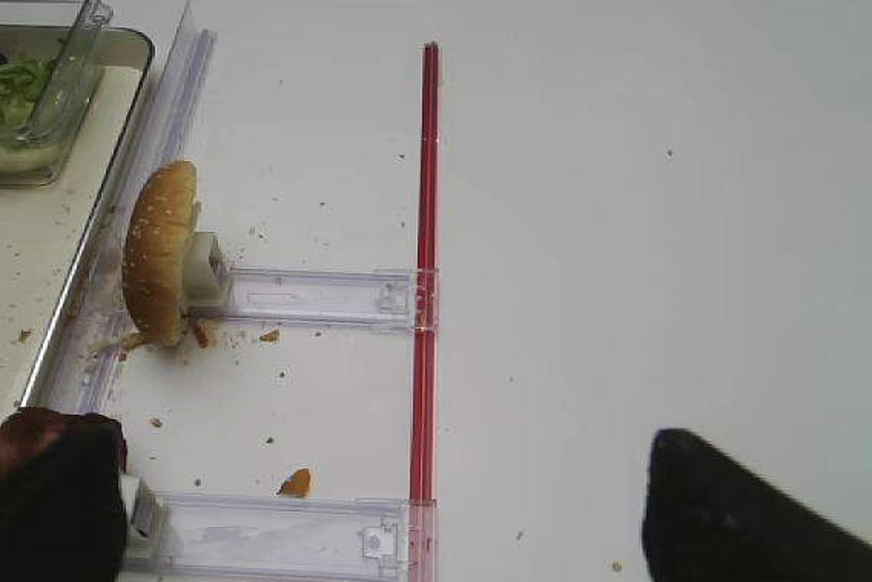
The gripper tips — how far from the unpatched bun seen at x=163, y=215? 25 cm.
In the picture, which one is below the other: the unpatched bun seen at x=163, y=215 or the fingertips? The fingertips.
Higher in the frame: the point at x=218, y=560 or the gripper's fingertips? The gripper's fingertips.
